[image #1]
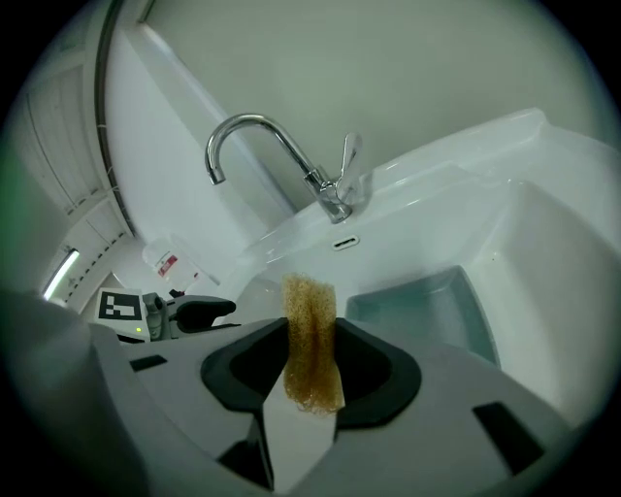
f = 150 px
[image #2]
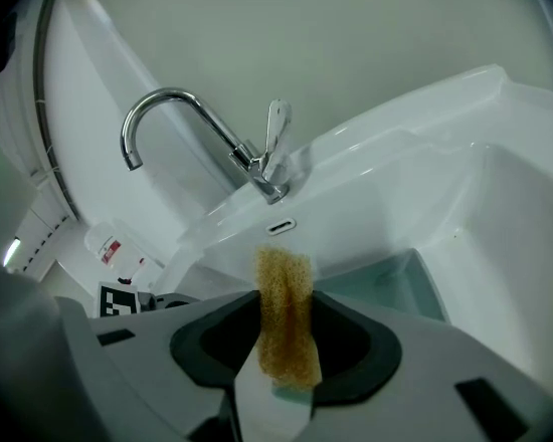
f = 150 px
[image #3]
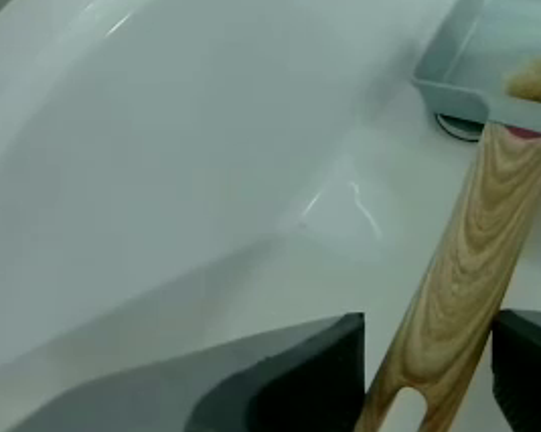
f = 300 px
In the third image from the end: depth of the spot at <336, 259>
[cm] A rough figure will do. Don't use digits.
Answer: Twenty-eight centimetres.
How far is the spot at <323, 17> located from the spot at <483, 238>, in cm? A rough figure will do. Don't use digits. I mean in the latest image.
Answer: Sixteen centimetres.
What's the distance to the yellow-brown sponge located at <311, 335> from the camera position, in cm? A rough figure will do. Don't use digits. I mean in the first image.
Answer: Nine centimetres.
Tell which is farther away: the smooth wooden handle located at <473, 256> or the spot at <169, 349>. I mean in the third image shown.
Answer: The spot at <169, 349>.
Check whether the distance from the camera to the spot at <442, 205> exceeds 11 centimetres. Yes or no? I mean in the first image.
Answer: Yes.
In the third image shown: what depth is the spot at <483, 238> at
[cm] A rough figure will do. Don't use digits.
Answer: Nine centimetres.
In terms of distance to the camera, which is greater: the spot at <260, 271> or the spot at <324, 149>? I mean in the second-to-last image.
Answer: The spot at <324, 149>.
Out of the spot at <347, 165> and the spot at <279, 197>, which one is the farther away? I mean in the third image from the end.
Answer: The spot at <279, 197>.
